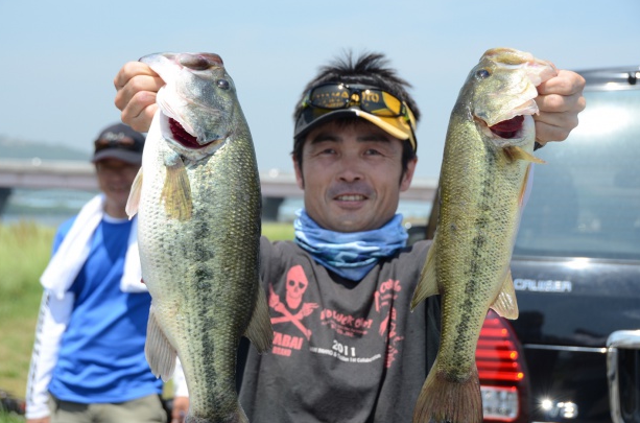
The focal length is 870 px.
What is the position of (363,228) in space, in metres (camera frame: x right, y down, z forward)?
(0.18, 0.07, 3.50)

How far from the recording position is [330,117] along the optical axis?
348 cm

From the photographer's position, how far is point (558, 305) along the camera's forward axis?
371 centimetres

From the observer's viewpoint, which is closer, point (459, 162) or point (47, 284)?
point (459, 162)

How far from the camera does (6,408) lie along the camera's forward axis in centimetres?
651

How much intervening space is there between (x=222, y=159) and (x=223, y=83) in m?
0.30

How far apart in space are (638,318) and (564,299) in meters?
0.30

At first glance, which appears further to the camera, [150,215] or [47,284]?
[47,284]

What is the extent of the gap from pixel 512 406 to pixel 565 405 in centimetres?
22

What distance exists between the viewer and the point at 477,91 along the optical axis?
2.87 meters

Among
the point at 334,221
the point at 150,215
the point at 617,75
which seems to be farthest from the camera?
the point at 617,75

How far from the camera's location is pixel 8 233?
647 inches

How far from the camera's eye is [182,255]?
2.65 m

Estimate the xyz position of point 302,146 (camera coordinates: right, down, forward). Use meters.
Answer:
(-0.07, -0.27, 3.65)

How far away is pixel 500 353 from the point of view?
146 inches

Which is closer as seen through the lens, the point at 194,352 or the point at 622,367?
the point at 194,352

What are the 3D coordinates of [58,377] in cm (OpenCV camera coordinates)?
(-154, 98, 513)

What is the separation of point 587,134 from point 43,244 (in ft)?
42.1

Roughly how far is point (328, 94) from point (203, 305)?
122 centimetres

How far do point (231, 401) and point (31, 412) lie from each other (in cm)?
287

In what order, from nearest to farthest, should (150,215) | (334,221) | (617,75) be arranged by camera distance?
(150,215) < (334,221) < (617,75)

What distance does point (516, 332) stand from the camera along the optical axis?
12.2 ft

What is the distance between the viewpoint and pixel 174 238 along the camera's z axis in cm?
266
